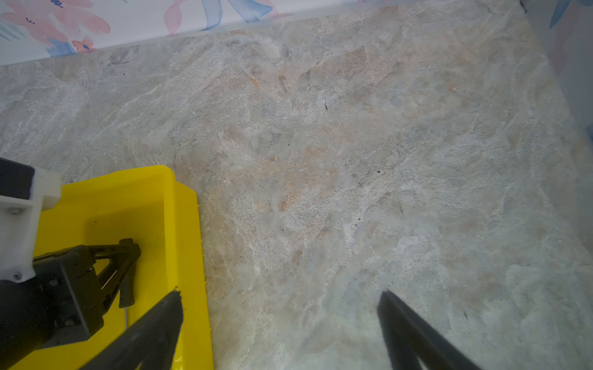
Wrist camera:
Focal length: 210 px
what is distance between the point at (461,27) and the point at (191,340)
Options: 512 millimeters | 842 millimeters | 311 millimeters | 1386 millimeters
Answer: 512 millimeters
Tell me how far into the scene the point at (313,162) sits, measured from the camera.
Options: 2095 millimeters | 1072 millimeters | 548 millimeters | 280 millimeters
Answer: 280 millimeters
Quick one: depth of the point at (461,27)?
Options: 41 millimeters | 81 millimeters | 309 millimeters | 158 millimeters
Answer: 309 millimeters
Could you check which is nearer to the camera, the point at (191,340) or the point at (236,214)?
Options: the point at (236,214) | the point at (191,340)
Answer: the point at (191,340)
